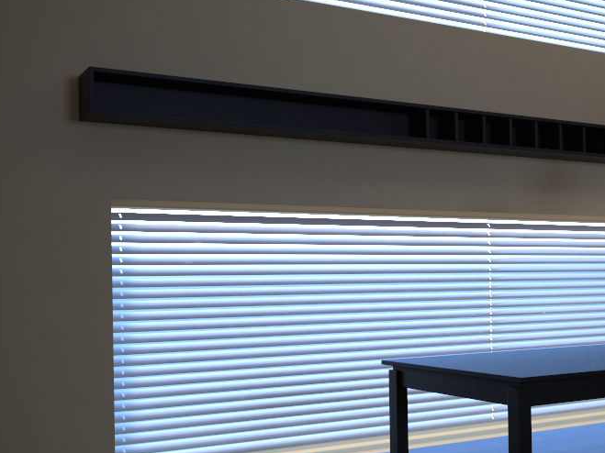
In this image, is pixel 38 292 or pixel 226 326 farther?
pixel 226 326

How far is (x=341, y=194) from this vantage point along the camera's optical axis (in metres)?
4.63

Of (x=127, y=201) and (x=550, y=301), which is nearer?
(x=127, y=201)

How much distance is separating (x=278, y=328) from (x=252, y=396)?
0.43 m

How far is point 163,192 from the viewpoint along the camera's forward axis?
412 cm

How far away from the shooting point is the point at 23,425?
3.70m

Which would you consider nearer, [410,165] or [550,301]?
[410,165]

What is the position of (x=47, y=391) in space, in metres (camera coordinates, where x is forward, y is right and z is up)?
(3.77, -1.20, -0.77)

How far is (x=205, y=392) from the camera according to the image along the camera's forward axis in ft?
14.8

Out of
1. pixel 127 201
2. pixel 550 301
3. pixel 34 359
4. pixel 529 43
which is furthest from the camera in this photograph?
pixel 550 301

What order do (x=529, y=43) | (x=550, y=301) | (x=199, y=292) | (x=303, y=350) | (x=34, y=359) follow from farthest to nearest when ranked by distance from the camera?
(x=550, y=301), (x=529, y=43), (x=303, y=350), (x=199, y=292), (x=34, y=359)

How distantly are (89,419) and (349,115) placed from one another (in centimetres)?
218

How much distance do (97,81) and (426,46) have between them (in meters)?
2.06

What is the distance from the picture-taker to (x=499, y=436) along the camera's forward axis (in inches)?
195

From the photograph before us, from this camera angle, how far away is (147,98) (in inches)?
161

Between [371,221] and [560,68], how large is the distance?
1.69 meters

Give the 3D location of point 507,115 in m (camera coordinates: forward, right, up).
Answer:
(5.01, 1.24, 0.67)

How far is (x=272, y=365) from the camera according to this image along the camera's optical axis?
4.72m

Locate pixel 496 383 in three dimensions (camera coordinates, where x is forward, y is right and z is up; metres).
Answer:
(3.12, 0.75, -0.61)

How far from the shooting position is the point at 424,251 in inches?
210

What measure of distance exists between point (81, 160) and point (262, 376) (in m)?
1.64

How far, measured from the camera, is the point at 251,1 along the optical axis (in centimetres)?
444

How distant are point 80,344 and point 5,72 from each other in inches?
51.5
